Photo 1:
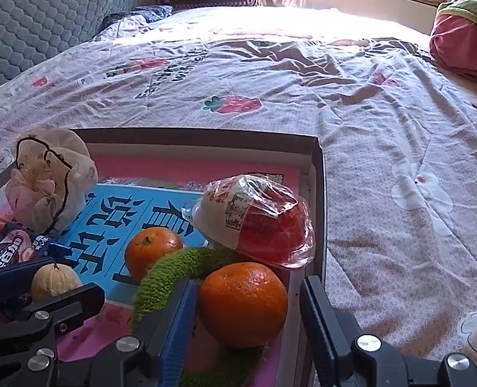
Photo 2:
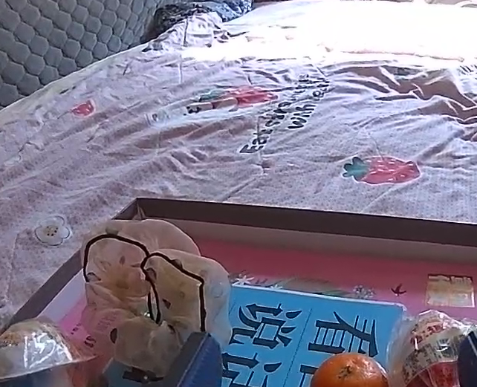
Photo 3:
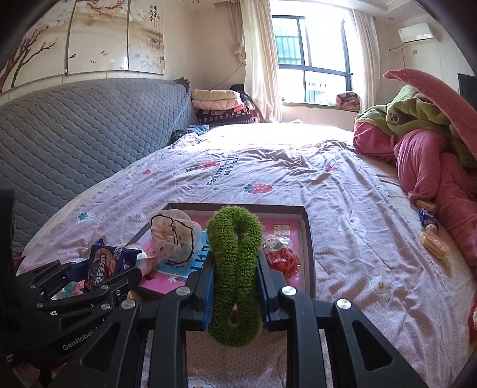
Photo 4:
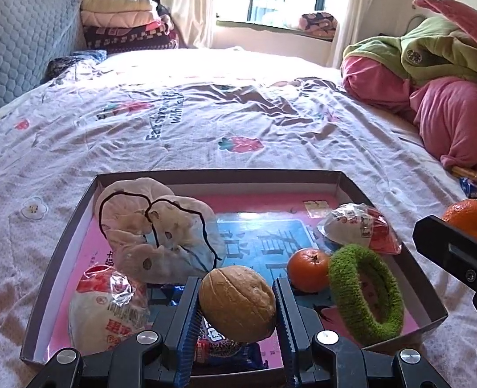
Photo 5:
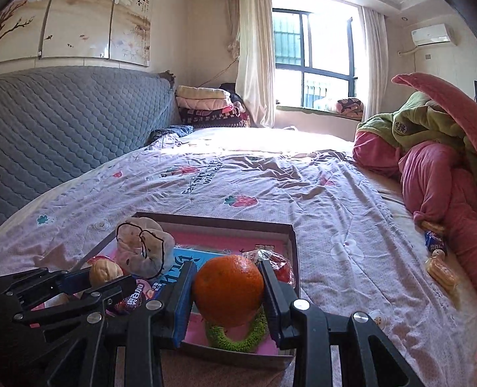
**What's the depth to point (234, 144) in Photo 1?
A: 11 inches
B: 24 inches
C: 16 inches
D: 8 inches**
A

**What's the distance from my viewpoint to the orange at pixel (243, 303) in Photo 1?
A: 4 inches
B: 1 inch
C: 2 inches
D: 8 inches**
A

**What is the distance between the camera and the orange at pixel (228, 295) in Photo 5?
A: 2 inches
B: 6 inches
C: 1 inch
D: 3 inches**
D

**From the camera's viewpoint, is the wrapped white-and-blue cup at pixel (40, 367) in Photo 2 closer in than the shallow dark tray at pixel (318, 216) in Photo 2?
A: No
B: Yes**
B

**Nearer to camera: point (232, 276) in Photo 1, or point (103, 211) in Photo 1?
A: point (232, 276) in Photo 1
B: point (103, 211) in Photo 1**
A

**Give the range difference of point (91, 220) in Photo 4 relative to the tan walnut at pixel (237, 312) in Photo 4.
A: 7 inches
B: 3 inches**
A

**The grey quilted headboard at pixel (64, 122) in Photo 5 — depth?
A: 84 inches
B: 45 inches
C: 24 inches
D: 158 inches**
C

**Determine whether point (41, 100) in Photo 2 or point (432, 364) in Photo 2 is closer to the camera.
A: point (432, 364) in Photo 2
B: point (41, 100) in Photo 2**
A

